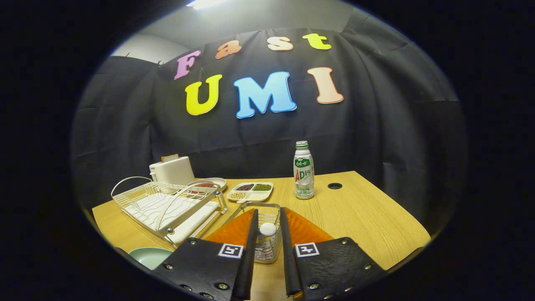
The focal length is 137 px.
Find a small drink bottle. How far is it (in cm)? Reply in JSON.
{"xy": [303, 170], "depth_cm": 37.9}
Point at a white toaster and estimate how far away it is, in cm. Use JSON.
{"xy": [172, 170], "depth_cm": 49.4}
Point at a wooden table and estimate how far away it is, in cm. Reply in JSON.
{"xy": [359, 217], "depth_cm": 23.9}
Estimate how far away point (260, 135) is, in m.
0.730
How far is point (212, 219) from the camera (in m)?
0.294
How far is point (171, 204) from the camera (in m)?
0.350
